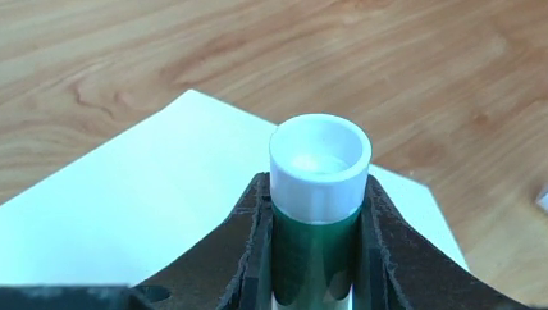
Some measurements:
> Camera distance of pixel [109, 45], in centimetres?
27.3 centimetres
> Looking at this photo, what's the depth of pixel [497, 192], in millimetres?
279 millimetres
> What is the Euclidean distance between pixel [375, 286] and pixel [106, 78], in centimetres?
21.0 centimetres
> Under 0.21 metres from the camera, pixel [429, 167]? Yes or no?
no
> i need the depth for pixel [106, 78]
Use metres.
0.262 metres
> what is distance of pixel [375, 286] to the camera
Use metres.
0.082 metres
